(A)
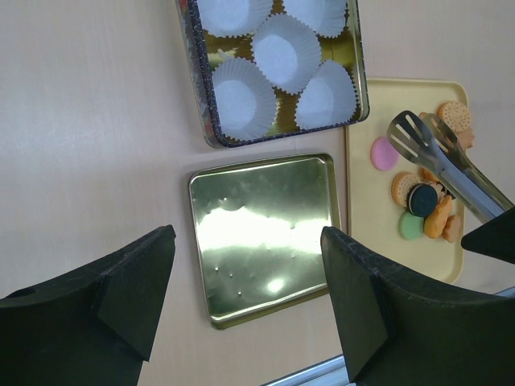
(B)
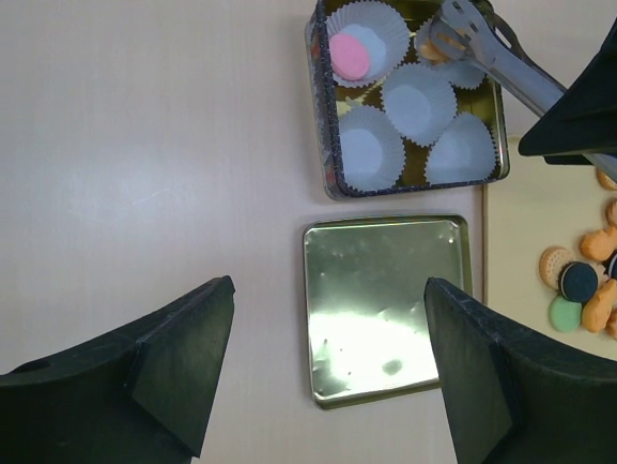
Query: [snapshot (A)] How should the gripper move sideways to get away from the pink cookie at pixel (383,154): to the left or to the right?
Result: Left
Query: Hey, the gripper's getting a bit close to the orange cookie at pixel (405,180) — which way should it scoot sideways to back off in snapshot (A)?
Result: Left
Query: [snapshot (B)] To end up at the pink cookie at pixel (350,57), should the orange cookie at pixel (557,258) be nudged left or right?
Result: Left
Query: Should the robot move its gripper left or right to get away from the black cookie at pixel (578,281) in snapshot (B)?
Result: Left
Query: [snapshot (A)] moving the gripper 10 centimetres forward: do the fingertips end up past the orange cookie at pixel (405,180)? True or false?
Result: False
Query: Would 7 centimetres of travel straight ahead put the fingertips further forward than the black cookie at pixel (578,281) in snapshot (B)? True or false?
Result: False
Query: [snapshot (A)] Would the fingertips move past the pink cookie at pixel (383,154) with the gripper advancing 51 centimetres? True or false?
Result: True
